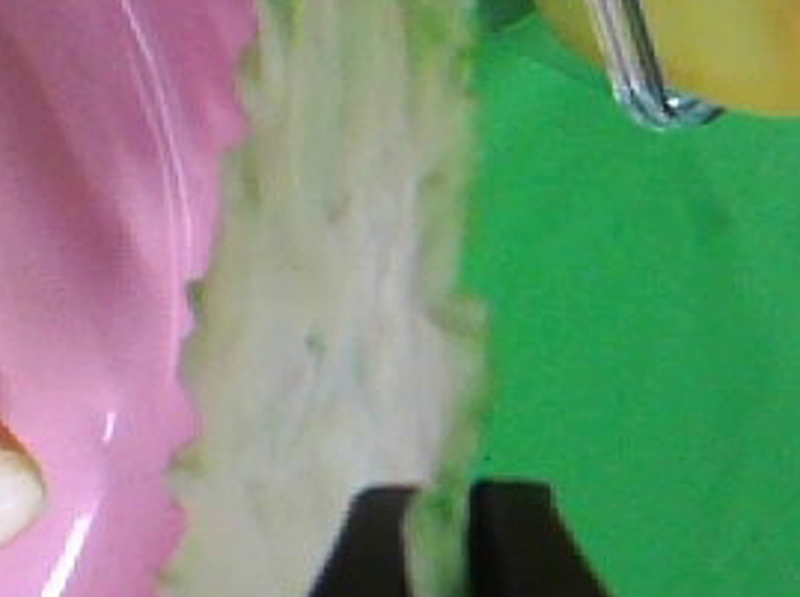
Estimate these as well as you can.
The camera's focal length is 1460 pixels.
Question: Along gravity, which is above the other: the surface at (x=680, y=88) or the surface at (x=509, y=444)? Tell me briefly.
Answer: It's the surface at (x=680, y=88).

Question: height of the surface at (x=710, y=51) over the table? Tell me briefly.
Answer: Its height is 0.061 metres.

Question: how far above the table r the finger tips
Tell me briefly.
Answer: The tips are 0.105 metres up.

